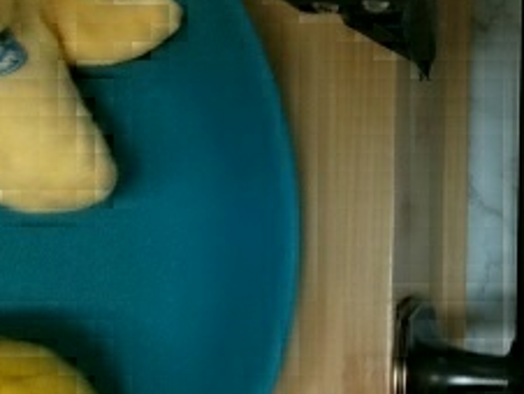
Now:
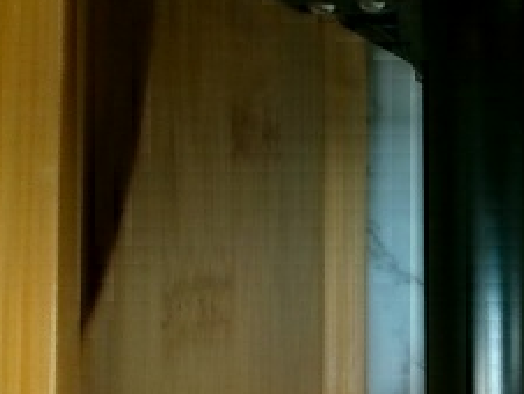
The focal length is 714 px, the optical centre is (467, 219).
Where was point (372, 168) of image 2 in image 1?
[468, 141]
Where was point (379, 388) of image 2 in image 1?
[471, 278]
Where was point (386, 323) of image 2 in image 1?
[476, 238]
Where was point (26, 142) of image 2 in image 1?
[378, 142]
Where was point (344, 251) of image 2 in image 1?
[454, 192]
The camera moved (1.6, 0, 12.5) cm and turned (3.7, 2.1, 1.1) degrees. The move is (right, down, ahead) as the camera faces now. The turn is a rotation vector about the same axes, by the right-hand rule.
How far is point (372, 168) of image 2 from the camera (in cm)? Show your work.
Match in image 1: (468, 141)
Lens distortion: small
Without the rotation = (468, 141) rotated by (-3.7, -2.1, -1.1) degrees = (441, 188)
Parallax in x = 441 − 372 = 69 px
Pixels from centre = 441 − 467 = -26 px
Depth = (focal length × move right − pixels from centre × move ahead) ÷ parallax = (714 × 1.6 − (-26) × 12.5) ÷ 69 = (1142.4 − (-325)) ÷ 69 = 1467.4 ÷ 69 = 21.3 cm
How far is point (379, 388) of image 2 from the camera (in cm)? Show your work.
Match in image 1: (471, 278)
Lens distortion: small
Without the rotation = (471, 278) rotated by (-3.7, -2.1, -1.1) degrees = (446, 325)
Parallax in x = 446 − 379 = 67 px
Pixels from centre = 446 − 467 = -21 px
Depth = (focal length × move right − pixels from centre × move ahead) ÷ parallax = (714 × 1.6 − (-21) × 12.5) ÷ 67 = (1142.4 − (-262.5)) ÷ 67 = 1404.9 ÷ 67 = 21.0 cm
